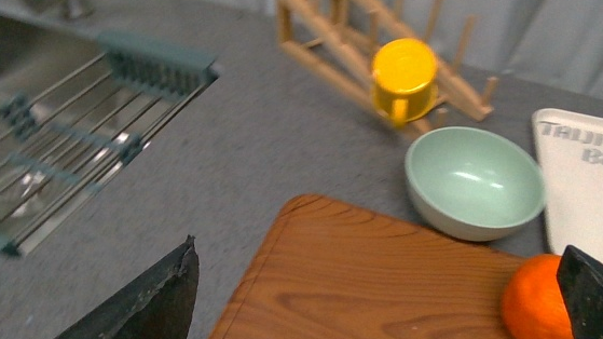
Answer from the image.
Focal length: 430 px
depth reading for the wooden board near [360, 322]: 35.3cm
Image vertical correction to aim the fingers at the wooden board: Down
